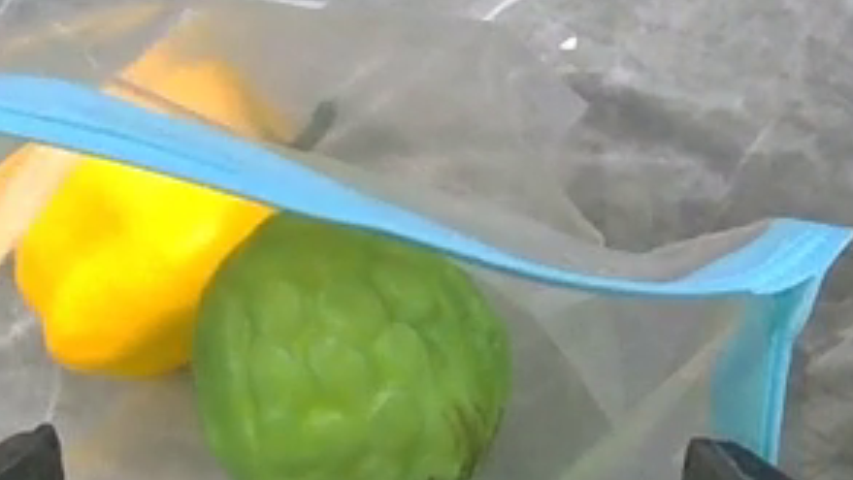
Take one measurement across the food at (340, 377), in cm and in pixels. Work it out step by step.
Real size ≈ 7.9 cm
Edges: (197, 343), (503, 416)
Size in pixels = √((503 − 197)² + (416 − 343)²) = 315 px
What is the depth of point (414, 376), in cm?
29.2
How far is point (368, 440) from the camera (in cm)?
29.3
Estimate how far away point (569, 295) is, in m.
0.369
